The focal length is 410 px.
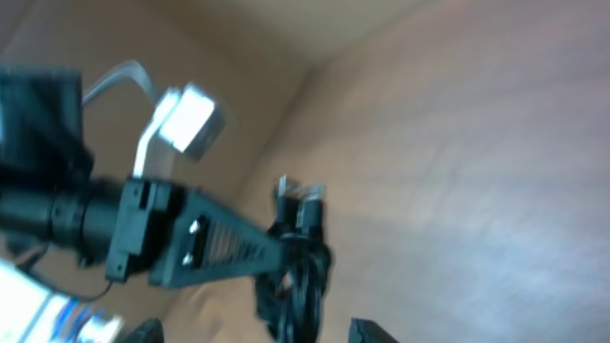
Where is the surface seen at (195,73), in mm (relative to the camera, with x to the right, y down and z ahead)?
(-266, -236, 973)

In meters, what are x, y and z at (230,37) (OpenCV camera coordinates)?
(-0.185, -0.330, 1.004)

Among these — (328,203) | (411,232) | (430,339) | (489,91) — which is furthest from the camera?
(328,203)

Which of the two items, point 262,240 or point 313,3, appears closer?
point 262,240

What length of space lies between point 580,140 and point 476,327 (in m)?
0.16

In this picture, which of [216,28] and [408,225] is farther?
[216,28]

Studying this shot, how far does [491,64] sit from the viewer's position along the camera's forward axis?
459 mm

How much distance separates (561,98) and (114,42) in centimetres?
87.4

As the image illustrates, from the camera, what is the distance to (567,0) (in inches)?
16.54

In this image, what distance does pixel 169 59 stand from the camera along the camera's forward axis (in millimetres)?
948

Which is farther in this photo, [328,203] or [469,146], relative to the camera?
[328,203]

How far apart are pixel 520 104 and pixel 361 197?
0.20 m

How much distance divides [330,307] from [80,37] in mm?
816

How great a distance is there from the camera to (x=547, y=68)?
1.280 ft

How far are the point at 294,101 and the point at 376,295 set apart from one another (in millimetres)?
686

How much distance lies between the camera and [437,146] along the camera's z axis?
45.6 centimetres

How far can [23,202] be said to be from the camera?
0.828ft

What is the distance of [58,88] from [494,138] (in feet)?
1.18

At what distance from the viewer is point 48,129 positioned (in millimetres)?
245

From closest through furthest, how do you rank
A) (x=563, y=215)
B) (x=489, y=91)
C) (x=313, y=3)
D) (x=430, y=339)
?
(x=563, y=215) → (x=430, y=339) → (x=489, y=91) → (x=313, y=3)

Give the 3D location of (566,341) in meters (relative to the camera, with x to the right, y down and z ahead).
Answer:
(0.152, 0.100, 0.251)

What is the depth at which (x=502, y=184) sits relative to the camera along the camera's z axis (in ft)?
1.17

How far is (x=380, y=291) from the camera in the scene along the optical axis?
1.309ft
